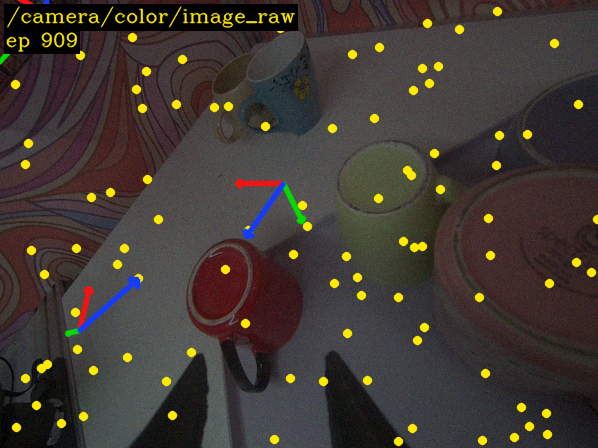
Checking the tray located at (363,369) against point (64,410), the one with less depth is the tray located at (363,369).
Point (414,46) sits 37 cm from the camera.
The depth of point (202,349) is 29 cm.
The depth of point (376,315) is 24 cm.
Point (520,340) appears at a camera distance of 11 cm.
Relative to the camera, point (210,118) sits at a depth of 53 cm.
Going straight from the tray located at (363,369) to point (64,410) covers 42 cm.
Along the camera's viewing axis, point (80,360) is 36 cm out.
